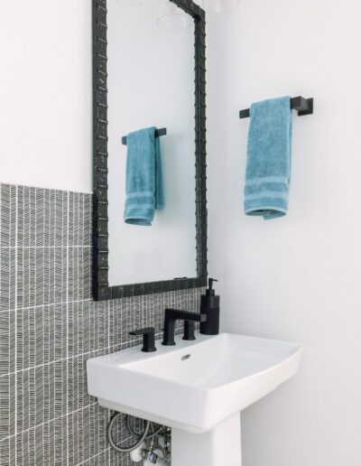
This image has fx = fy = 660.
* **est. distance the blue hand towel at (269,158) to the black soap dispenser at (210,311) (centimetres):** 53.8
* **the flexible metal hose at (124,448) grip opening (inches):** 4.3
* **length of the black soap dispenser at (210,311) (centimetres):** 18.7
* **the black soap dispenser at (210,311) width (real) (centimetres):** 6.0
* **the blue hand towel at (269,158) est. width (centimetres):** 13.8
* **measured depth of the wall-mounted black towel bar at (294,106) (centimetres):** 214.1
